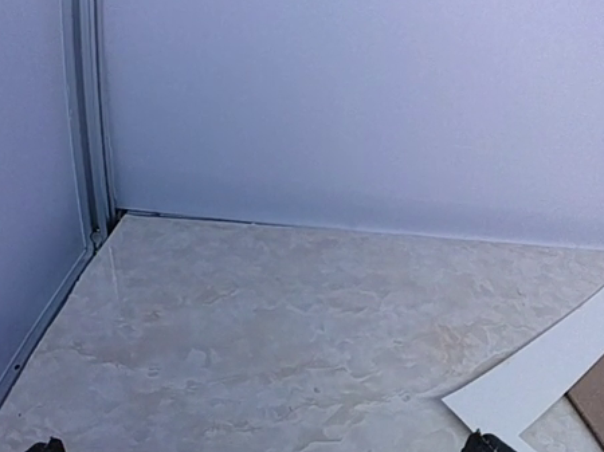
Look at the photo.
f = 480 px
ok so the spot at (x=532, y=361) and the spot at (x=600, y=200), which one is further away from the camera in this shot spot at (x=600, y=200)
Check which of the spot at (x=275, y=189) and the spot at (x=536, y=437) is farther from the camera. spot at (x=275, y=189)
Order the spot at (x=91, y=299) and the spot at (x=183, y=106) by distance to the camera: which is closest? spot at (x=91, y=299)
What's the distance to the spot at (x=8, y=311) from the camera position (cm)? Roughly is fine. Just the number. 32
